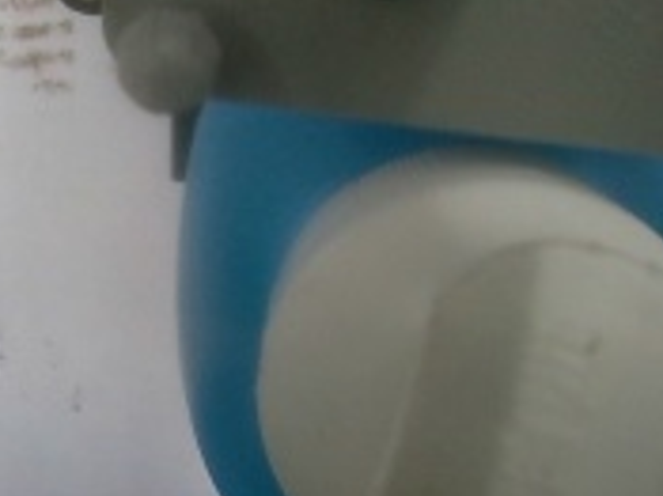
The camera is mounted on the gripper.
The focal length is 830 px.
What's the depth of point [619, 66] in this frame? -> about 62 mm
Depth of point [149, 172] from the viewer? -> about 327 mm
Is point [24, 244] more than 800 mm from where the picture was taken? -> no
How far off is point [134, 157] from whoever took this picture? -> about 325 mm
